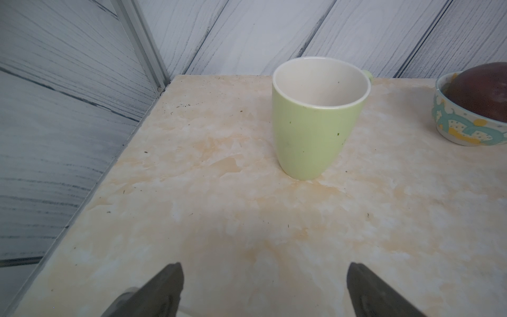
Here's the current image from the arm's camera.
Query: Of the dark fruit at (467, 86) and the pale green mug, which is farther away from the fingertips on the gripper?
Result: The dark fruit.
Query: Using the patterned bowl at (465, 128) as the anchor, say whether the pale green mug is right or left of it in the image.
Result: Left.
Query: To widen the gap from the patterned bowl at (465, 128), which vertical direction should the gripper move in the picture?
Result: Down.
Query: Say the robot moves its gripper 7 centimetres forward in the direction it's pointing. Would the fingertips end up past where they'd be level with the patterned bowl at (465, 128)? Yes or no?
Result: No.
